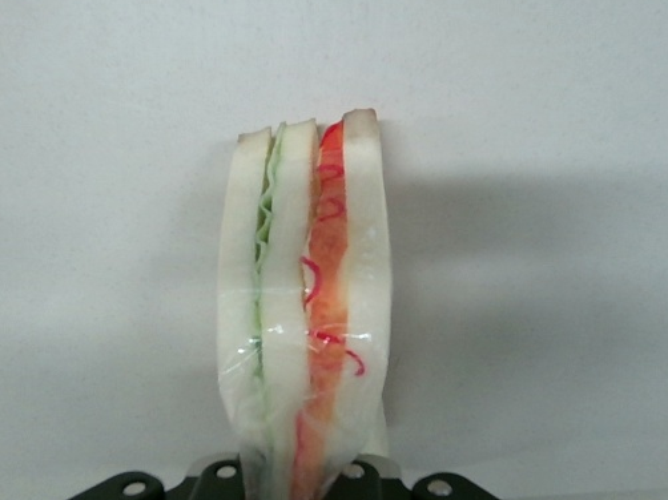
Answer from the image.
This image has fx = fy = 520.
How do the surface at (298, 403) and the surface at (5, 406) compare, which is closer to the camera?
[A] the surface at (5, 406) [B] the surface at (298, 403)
B

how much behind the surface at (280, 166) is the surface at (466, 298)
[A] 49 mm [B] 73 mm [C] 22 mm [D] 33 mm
A

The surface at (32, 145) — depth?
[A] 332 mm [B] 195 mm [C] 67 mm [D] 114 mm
B

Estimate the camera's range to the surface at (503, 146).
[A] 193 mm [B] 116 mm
A

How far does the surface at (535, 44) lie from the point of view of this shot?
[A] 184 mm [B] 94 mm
A

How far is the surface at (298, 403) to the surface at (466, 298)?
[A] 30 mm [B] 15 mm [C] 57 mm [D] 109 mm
D

